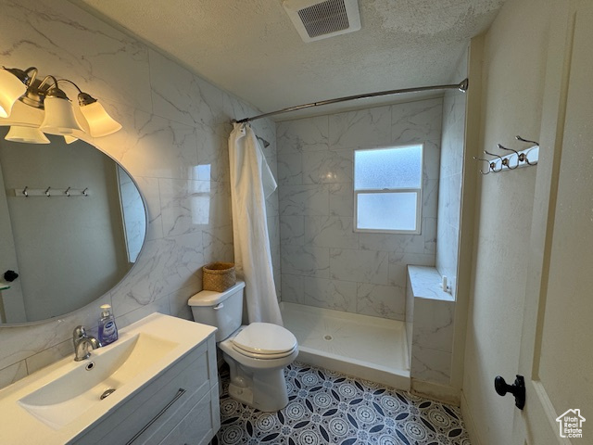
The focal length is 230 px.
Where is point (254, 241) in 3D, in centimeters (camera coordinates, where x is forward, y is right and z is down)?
(200, -36, 16)

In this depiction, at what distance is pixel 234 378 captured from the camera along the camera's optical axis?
1762 millimetres

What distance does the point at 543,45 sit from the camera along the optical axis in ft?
2.59

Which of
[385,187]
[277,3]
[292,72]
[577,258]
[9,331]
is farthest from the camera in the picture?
[385,187]

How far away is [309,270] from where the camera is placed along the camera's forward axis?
2801mm

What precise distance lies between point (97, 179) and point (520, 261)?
1.90m

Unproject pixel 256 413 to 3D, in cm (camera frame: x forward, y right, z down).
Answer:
(163, -28, 133)

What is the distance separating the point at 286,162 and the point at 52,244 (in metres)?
2.12

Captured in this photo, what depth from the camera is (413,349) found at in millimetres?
1746

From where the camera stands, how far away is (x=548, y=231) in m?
0.54

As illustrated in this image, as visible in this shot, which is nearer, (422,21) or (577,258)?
(577,258)

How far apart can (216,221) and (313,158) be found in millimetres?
1323

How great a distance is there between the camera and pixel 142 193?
1327mm

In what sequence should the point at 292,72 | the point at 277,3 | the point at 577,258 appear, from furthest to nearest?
the point at 292,72 → the point at 277,3 → the point at 577,258

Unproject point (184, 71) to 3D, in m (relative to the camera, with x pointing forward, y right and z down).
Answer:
(1.58, -0.75, -1.01)

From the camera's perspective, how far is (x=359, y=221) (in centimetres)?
255

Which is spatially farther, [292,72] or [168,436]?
[292,72]

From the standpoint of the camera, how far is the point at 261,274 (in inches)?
79.7

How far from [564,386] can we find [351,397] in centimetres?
161

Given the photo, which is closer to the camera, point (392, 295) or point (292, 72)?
point (292, 72)

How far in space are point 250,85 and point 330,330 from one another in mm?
2450

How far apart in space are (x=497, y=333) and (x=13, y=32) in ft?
7.75

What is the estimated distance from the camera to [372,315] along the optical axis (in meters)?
2.58
